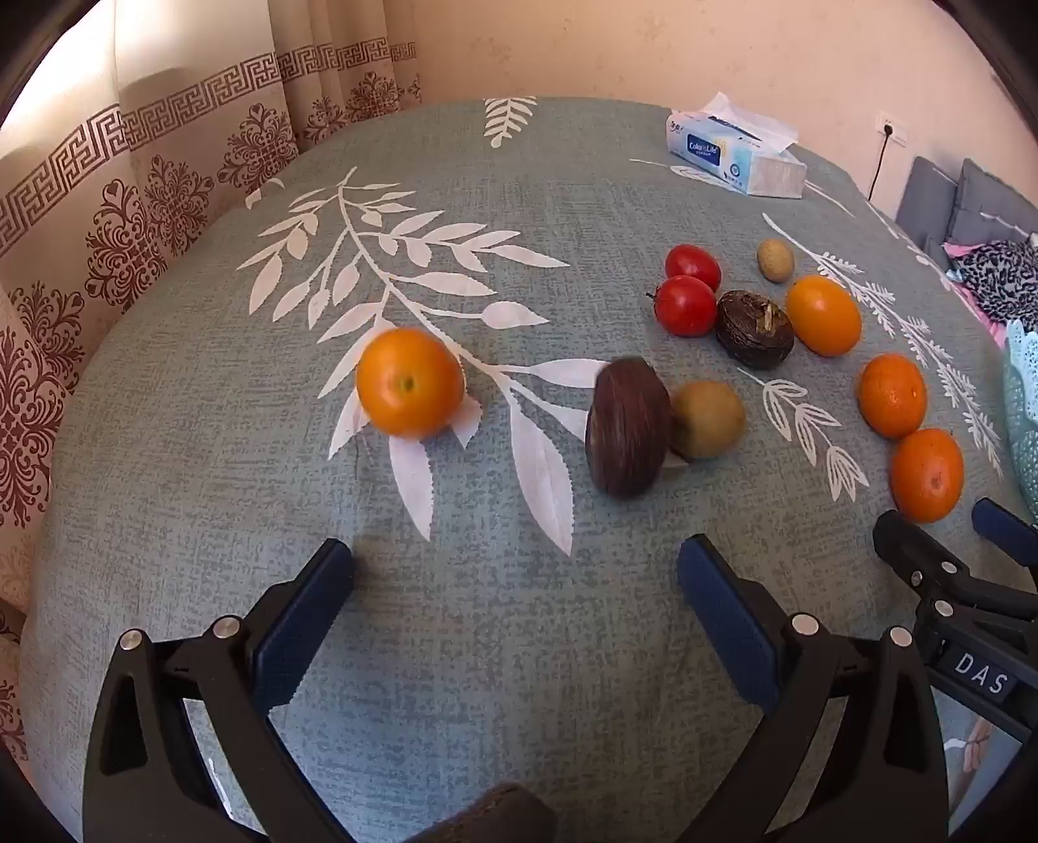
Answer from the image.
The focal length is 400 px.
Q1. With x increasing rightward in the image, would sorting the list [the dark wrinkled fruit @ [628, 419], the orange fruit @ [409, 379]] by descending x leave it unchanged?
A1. yes

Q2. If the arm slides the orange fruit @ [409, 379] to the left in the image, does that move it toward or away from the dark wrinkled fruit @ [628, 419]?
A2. away from

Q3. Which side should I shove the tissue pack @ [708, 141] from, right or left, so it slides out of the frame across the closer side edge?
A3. left

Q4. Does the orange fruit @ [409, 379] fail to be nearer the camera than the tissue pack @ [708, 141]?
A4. no

